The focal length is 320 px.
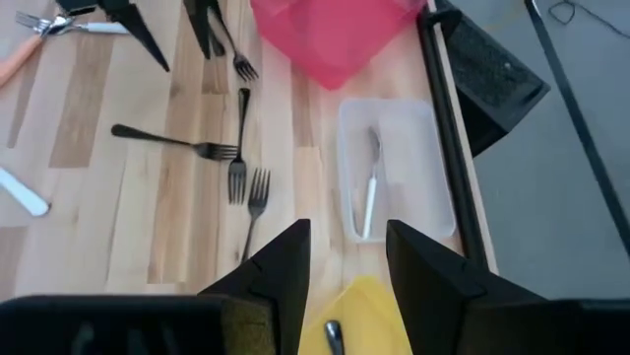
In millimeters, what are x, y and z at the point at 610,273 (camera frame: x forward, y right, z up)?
(1362, 1264, -408)

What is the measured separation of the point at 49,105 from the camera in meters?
0.423

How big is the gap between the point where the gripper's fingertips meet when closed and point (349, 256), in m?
0.310

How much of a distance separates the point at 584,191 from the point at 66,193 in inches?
75.75

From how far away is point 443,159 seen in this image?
0.471m

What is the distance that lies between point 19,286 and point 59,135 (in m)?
0.187

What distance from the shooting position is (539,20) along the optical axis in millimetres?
1859

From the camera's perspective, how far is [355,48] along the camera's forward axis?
0.520 meters

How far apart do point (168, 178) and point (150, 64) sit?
0.186 metres

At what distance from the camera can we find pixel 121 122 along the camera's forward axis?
42.8cm

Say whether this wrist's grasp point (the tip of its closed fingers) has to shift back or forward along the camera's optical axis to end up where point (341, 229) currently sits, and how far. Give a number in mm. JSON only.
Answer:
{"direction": "forward", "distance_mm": 309}

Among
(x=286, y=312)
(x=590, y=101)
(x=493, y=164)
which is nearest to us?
(x=286, y=312)

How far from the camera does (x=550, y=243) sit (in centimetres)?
138.2

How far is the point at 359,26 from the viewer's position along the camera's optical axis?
540 millimetres

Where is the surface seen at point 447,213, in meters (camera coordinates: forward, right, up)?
(0.390, 0.158, -0.042)

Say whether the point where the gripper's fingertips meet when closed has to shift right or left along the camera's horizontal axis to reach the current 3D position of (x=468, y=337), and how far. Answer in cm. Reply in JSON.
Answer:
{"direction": "right", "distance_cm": 1.7}

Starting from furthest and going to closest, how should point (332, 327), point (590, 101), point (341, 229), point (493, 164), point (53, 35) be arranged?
1. point (590, 101)
2. point (493, 164)
3. point (53, 35)
4. point (341, 229)
5. point (332, 327)

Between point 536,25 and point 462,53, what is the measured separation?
1.366 meters

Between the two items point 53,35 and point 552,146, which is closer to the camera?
point 53,35

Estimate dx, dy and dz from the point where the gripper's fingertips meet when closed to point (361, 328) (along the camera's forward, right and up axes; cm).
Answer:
(26.8, 4.0, -16.0)

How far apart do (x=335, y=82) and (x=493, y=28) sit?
5.872 feet

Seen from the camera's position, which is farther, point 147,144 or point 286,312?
point 147,144

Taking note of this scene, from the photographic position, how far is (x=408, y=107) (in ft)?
1.535

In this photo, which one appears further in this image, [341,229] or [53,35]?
[53,35]

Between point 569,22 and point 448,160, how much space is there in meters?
2.136

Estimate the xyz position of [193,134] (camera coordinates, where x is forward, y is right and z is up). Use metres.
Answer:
(0.436, -0.173, 0.062)

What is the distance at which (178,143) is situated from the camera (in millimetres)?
428
